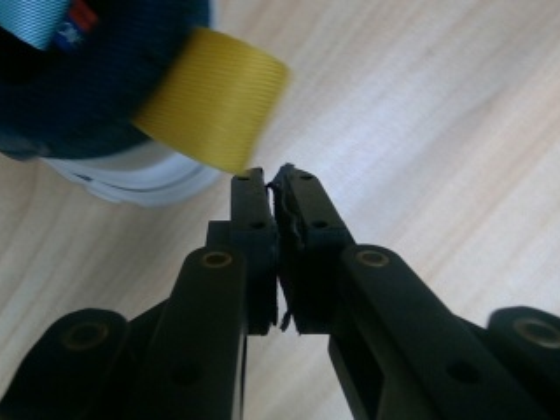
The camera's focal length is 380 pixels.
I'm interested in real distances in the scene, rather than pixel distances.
The distance of the spot at (x=406, y=53) from the spot at (x=221, y=296) is about 154 mm.
From the lens, the spot at (x=221, y=296) is about 66 mm away.
The camera is separated from the spot at (x=310, y=35) by 164 mm.
Between the spot at (x=548, y=319) and the spot at (x=270, y=284), the distance is 51 mm.
Between the spot at (x=191, y=282) and the spot at (x=406, y=53), the one that comes first in depth is the spot at (x=191, y=282).
